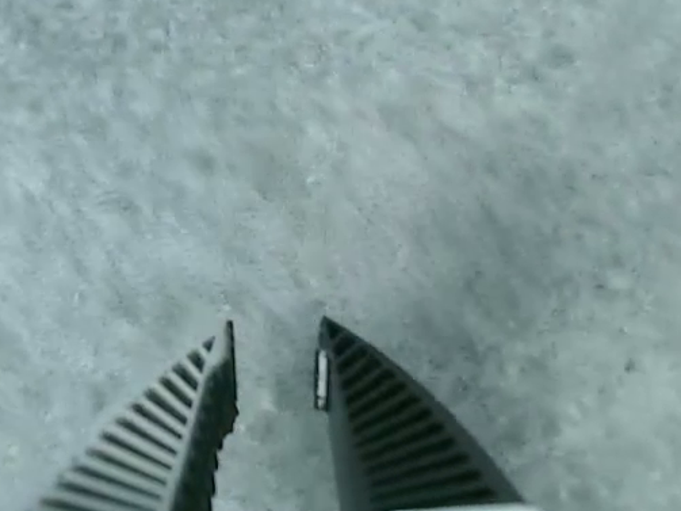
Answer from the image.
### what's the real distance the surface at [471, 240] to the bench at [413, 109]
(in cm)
It's about 4.3 centimeters.

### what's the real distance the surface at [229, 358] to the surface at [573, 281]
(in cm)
It's about 11.7 centimeters.

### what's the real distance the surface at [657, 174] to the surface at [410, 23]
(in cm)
It's about 9.1 centimeters.

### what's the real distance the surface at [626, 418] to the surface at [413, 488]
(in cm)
It's about 12.9 centimeters.

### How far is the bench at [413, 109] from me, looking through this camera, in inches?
7.3 inches from the camera.

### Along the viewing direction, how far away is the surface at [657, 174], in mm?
It's about 200 millimeters away.

